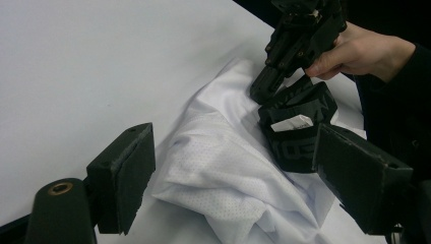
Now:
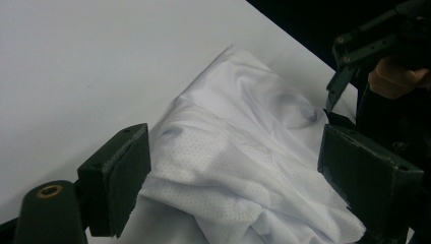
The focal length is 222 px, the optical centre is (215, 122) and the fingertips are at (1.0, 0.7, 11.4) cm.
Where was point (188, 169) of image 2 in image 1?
[196, 173]
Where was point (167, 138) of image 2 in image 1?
[177, 147]
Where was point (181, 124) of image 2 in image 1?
[188, 134]
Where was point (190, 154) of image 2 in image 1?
[197, 158]
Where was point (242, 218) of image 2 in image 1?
[247, 215]
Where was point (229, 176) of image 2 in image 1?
[233, 175]
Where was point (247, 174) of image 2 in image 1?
[250, 172]
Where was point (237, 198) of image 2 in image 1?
[243, 198]
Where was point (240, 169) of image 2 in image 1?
[243, 168]
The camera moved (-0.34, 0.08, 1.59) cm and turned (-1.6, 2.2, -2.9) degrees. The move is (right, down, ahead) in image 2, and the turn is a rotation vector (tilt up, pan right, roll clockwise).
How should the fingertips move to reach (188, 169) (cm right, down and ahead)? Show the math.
In image 1: (196, 173)
Lens distortion: small
Without the rotation = (196, 173) rotated by (1.6, -2.2, 2.9) degrees = (185, 165)
Disparity in y = 165 − 169 = -4 px, too small to triangulate
Depth ≈ 12.9 cm
Right of the camera = (x − centre x) × depth ÷ focal length = (188 − 215) × 12.9 ÷ 222 = -1.6 cm
Down from the camera = (y − centre y) × depth ÷ focal length = (169 − 122) × 12.9 ÷ 222 = 2.7 cm
Offset = (right, down, depth) − fingertips = (-1.6, 2.7, 12.9) − (1.0, 0.7, 11.4) = (-2.6, 2.0, 1.5) cm
Between the fingers? no
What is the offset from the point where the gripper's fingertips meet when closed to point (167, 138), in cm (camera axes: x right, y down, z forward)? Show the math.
In image 1: (177, 147)
Lens distortion: small
Without the rotation = (177, 147) rotated by (1.6, -2.2, 2.9) degrees = (167, 139)
Disparity in y = 139 − 138 = 1 px, too small to triangulate
Depth ≈ 13.7 cm
Right of the camera = (x − centre x) × depth ÷ focal length = (167 − 215) × 13.7 ÷ 222 = -3.0 cm
Down from the camera = (y − centre y) × depth ÷ focal length = (138 − 122) × 13.7 ÷ 222 = 1.0 cm
Offset = (right, down, depth) − fingertips = (-3.0, 1.0, 13.7) − (1.0, 0.7, 11.4) = (-4.0, 0.3, 2.3) cm
Between the fingers? no
